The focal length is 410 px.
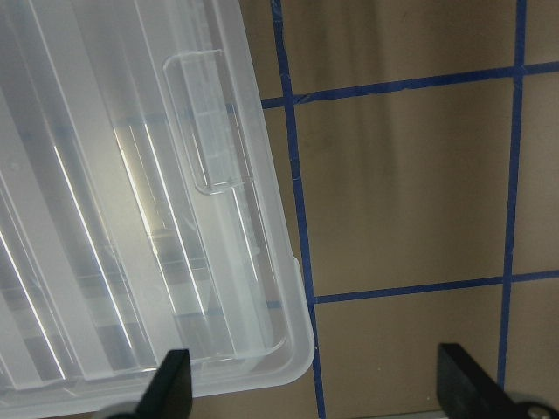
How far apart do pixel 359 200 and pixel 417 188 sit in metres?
0.065

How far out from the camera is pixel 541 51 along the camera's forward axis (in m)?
0.406

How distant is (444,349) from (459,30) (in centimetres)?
36.6

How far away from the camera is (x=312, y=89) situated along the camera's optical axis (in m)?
0.419

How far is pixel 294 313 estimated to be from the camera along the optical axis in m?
0.288

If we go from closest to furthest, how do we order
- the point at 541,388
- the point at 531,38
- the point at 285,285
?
the point at 285,285 → the point at 531,38 → the point at 541,388

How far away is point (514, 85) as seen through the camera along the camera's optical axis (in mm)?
417

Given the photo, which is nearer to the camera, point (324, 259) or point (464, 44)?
point (464, 44)

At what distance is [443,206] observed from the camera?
459 mm

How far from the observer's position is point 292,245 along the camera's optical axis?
476 mm

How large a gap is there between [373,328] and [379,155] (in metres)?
0.220

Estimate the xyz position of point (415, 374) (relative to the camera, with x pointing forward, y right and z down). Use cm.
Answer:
(53.3, 17.6, 21.7)

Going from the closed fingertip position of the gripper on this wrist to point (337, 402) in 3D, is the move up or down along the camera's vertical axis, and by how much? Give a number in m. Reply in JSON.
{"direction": "down", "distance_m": 0.204}

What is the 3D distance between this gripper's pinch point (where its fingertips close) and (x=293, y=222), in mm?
308

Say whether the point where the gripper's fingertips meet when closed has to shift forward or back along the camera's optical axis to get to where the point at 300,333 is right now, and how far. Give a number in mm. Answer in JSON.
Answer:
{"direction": "forward", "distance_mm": 132}

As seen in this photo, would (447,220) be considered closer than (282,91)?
No

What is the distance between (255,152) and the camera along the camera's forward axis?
265 mm

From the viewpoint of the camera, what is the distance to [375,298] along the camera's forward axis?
1.629 feet

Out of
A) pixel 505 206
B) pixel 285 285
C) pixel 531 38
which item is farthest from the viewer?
pixel 505 206

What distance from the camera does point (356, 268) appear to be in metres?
0.484

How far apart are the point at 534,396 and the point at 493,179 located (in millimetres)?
319

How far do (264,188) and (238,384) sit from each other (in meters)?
0.161

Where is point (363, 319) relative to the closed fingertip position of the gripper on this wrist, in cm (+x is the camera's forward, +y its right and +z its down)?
(34.6, 9.1, 7.9)

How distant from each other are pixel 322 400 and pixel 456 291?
22.8 cm

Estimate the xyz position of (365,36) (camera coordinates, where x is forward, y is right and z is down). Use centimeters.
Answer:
(40.3, 8.4, -17.2)

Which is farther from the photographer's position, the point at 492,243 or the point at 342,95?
the point at 492,243

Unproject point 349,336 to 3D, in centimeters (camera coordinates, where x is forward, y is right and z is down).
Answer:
(51.4, 8.7, 16.1)
